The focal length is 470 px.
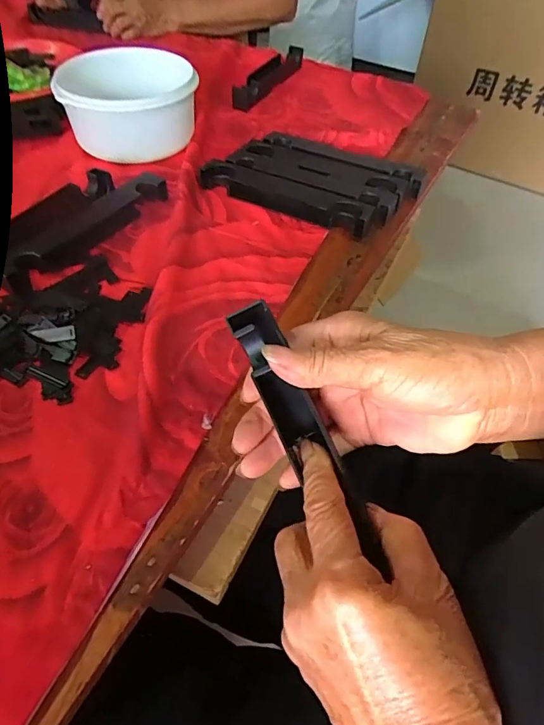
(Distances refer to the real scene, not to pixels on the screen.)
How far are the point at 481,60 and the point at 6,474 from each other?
1.57 meters

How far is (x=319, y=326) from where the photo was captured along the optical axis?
26.9 cm

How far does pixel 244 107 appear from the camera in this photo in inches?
25.90

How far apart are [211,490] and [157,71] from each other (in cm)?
53.2

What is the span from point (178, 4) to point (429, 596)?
1006mm

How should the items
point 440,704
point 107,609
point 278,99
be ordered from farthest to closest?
point 278,99
point 107,609
point 440,704

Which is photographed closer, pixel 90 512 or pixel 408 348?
pixel 408 348

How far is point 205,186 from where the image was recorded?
1.730 ft

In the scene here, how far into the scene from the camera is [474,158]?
57.04 inches

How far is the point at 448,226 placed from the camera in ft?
4.51

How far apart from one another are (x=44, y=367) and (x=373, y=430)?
10.16 inches

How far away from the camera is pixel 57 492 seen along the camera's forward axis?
307 millimetres

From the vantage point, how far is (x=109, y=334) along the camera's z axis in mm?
387

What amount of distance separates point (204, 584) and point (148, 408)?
0.407 feet

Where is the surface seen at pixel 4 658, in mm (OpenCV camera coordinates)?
(-142, 157, 249)

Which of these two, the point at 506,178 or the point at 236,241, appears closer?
the point at 236,241

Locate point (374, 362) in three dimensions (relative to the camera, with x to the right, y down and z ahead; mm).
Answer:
(50, 0, 229)

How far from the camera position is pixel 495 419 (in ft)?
0.79

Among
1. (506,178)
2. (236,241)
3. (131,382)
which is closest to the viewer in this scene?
(131,382)

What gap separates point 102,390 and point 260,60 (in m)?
0.68

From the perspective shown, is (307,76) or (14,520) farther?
(307,76)

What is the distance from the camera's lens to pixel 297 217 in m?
0.50

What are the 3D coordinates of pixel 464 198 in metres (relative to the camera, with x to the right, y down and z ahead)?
(0.563, -0.478, 1.371)
